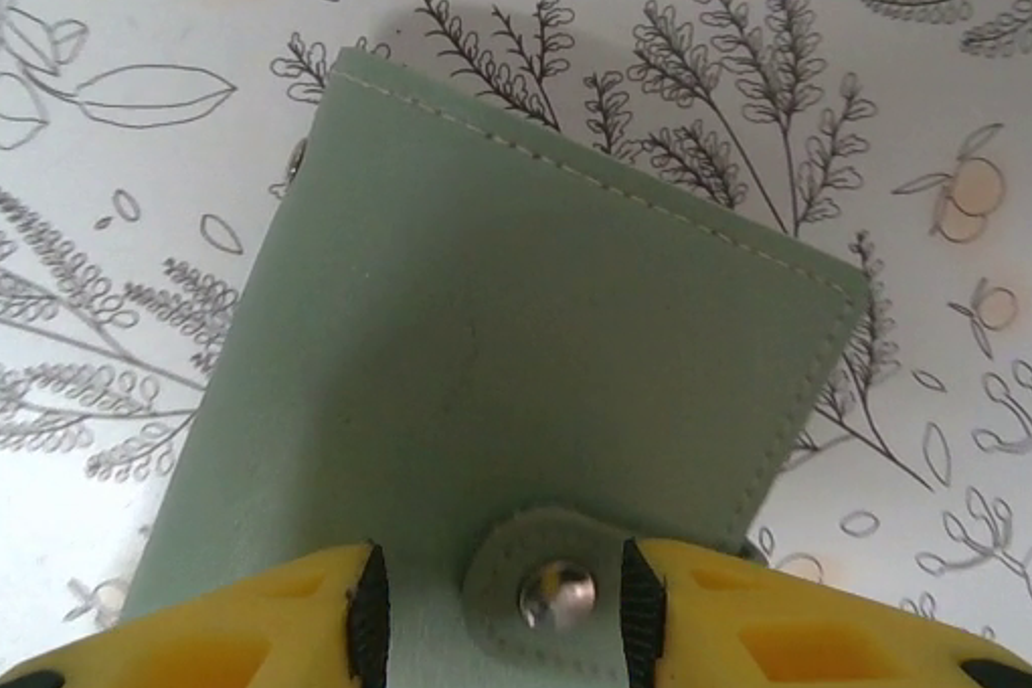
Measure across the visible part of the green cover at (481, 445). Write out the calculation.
True size ~ 6.5 cm
Opposite edges: (392, 645), (611, 160)
Size in the image = sqrt((611 - 392)**2 + (645 - 160)**2) = 532 px
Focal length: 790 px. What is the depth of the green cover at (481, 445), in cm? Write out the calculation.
Distance from the camera = focal length * true size / size in the image = 790 * 6.5 / 532 = 9.7 cm
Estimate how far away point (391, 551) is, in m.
0.097
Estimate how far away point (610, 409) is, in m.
0.095
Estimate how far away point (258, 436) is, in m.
0.094
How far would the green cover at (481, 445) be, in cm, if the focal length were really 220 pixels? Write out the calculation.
Distance from the camera = focal length * true size / size in the image = 220 * 6.5 / 532 = 2.7 cm
